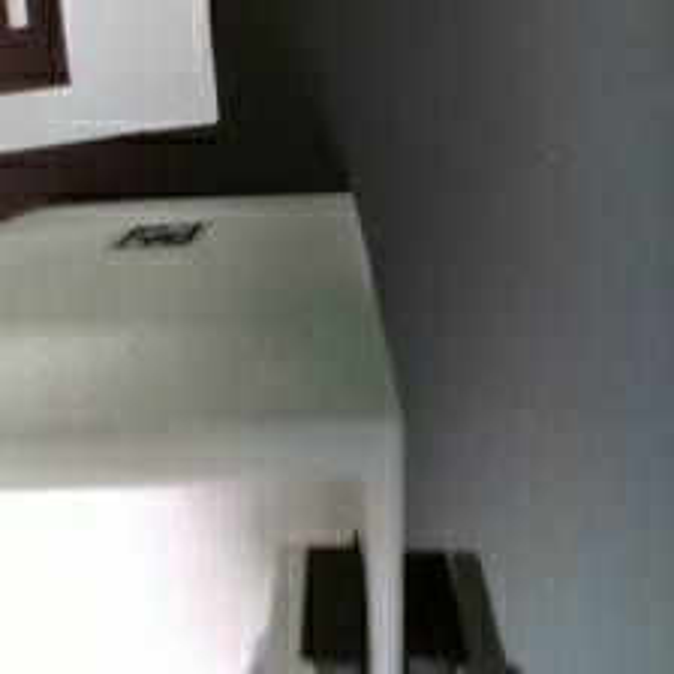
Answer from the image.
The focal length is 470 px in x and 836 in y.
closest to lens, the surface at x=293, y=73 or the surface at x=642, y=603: the surface at x=293, y=73
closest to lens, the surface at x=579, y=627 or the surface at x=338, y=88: the surface at x=338, y=88
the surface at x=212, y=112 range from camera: 0.170 metres
